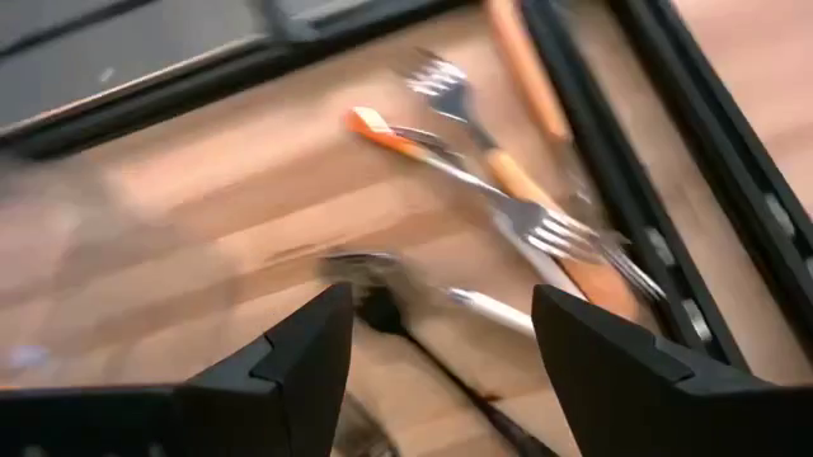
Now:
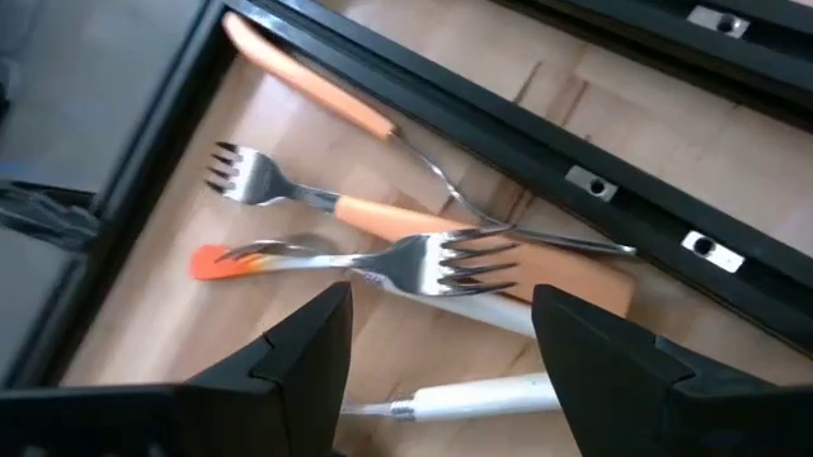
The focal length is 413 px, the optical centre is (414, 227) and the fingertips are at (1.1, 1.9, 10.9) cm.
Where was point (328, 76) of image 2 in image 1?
[540, 71]
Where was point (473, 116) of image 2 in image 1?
[618, 167]
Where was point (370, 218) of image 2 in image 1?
[512, 174]
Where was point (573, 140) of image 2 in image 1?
[667, 217]
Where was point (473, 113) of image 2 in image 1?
[618, 166]
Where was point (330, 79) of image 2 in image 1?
[541, 74]
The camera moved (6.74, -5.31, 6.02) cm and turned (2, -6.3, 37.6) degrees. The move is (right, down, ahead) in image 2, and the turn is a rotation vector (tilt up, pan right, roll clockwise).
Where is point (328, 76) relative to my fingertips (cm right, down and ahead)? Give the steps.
Match in image 1: (540, 71)
Lens distortion: small
Without the rotation = (540, 71) rotated by (-2, 6.3, -37.6) degrees = (466, 24)
Disparity in x = 466 − 328 = 138 px
Pixels from centre = 466 − 414 = 52 px
Depth = (focal length × move right − pixels from centre × move ahead) / disparity = (413 × 6.74 − 52 × 6.02) / 138 = (2783.62 − 313.04) / 138 = 2470.58 / 138 = 17.9 cm
Right of the camera = (x − centre x) × depth / focal length = (328 − 414) × 17.9 / 413 = -3.7 cm
Down from the camera = (y − centre y) × depth / focal length = (76 − 227) × 17.9 / 413 = -6.5 cm
From the fingertips = (right, down, depth) − fingertips = (-3.7, -6.5, 17.9) − (1.1, 1.9, 10.9) = (-4.8, -8.4, 7.0) cm
Between the fingers? no
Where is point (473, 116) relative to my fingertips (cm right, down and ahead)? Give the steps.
Match in image 1: (618, 167)
Lens distortion: small
Without the rotation = (618, 167) rotated by (-2, 6.3, -37.6) degrees = (592, 46)
Disparity in x = 592 − 473 = 119 px
Pixels from centre = 592 − 414 = 178 px
Depth = (focal length × move right − pixels from centre × move ahead) / disparity = (413 × 6.74 − 178 × 6.02) / 119 = (2783.62 − 1071.56) / 119 = 1712.06 / 119 = 14.4 cm
Right of the camera = (x − centre x) × depth / focal length = (473 − 414) × 14.4 / 413 = 2.1 cm
Down from the camera = (y − centre y) × depth / focal length = (116 − 227) × 14.4 / 413 = -3.9 cm
From the fingertips = (right, down, depth) − fingertips = (2.1, -3.9, 14.4) − (1.1, 1.9, 10.9) = (1.0, -5.8, 3.5) cm
Between the fingers? no
